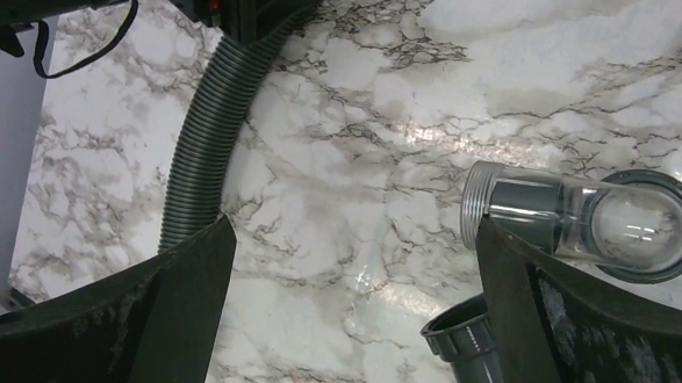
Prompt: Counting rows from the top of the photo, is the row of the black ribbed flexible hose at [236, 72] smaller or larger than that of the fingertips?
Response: The row number is smaller for the black ribbed flexible hose at [236, 72].

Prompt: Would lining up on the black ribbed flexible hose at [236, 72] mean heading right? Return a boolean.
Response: False

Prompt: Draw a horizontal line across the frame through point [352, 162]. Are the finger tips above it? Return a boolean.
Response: False.

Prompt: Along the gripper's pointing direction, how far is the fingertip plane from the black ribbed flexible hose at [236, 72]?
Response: Looks like 233 millimetres.

